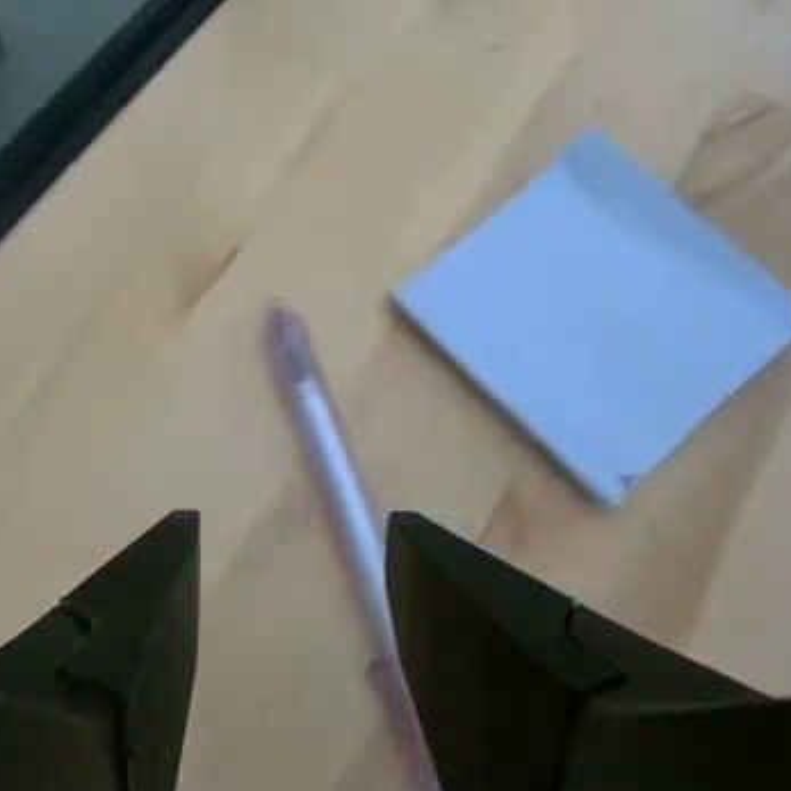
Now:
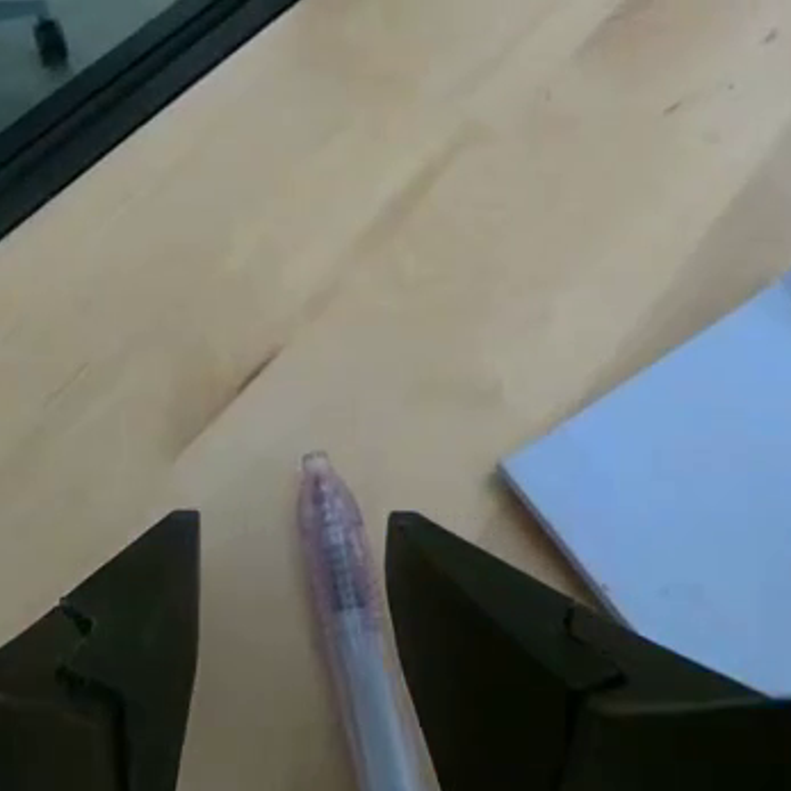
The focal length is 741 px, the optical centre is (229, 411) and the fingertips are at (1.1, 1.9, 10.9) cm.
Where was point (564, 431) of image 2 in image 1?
[437, 267]
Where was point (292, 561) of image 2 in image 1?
[269, 378]
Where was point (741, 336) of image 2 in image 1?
[537, 199]
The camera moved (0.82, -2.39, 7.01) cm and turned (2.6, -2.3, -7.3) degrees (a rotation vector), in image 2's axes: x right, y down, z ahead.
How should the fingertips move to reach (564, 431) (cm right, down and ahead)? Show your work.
Match in image 1: (437, 267)
Lens distortion: small
Without the rotation = (437, 267) rotated by (-2.6, 2.3, 7.3) degrees = (482, 329)
Disparity in y = 329 - 431 = -102 px
Pixels from centre = 329 - 411 = -82 px
Depth = (focal length · move down - pixels from centre · move ahead) / disparity = (741 · (-2.39) - (-82) · 7.01) / (-102) = (-1770.99 - (-574.82)) / (-102) = -1196.17 / (-102) = 11.7 cm
Right of the camera = (x - centre x) · depth / focal length = (564 - 229) · 11.7 / 741 = 5.3 cm
Down from the camera = (y - centre y) · depth / focal length = (431 - 411) · 11.7 / 741 = 0.3 cm
From the fingertips = (right, down, depth) - fingertips = (5.3, 0.3, 11.7) - (1.1, 1.9, 10.9) = (4.2, -1.6, 0.8) cm
Between the fingers? maybe
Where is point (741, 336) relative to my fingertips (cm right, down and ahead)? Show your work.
Match in image 1: (537, 199)
Lens distortion: small
Without the rotation = (537, 199) rotated by (-2.6, 2.3, 7.3) degrees = (592, 274)
Disparity in x = 592 - 741 = -149 px
Pixels from centre = 592 - 229 = 363 px
Depth = (focal length · move right - pixels from centre · move ahead) / disparity = (741 · 0.82 - 363 · 7.01) / (-149) = (607.62 - 2544.63) / (-149) = -1937.01 / (-149) = 13.0 cm
Right of the camera = (x - centre x) · depth / focal length = (741 - 229) · 13.0 / 741 = 9.0 cm
Down from the camera = (y - centre y) · depth / focal length = (336 - 411) · 13.0 / 741 = -1.3 cm
From the fingertips = (right, down, depth) - fingertips = (9.0, -1.3, 13.0) - (1.1, 1.9, 10.9) = (7.9, -3.2, 2.1) cm
Between the fingers? no
